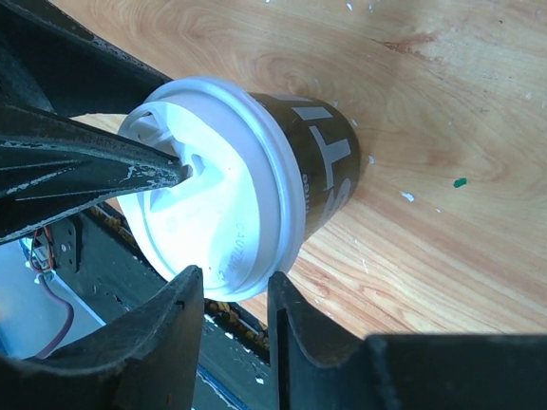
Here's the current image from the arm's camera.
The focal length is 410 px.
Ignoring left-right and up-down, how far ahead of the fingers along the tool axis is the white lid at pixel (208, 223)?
1.7 cm
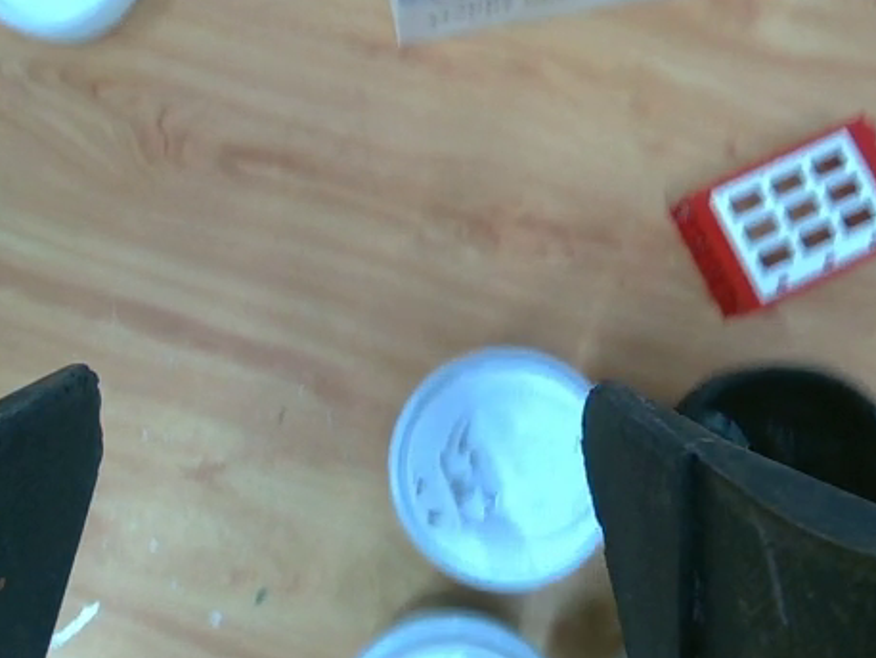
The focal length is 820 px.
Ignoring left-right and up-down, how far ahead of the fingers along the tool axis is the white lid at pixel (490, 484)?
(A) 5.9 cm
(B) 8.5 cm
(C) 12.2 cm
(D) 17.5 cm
A
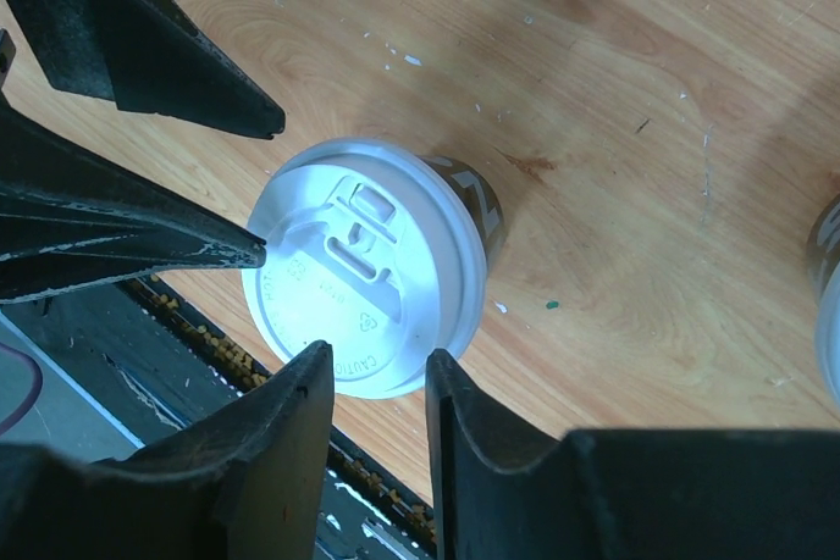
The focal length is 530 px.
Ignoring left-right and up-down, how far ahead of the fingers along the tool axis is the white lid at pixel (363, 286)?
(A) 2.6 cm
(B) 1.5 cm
A
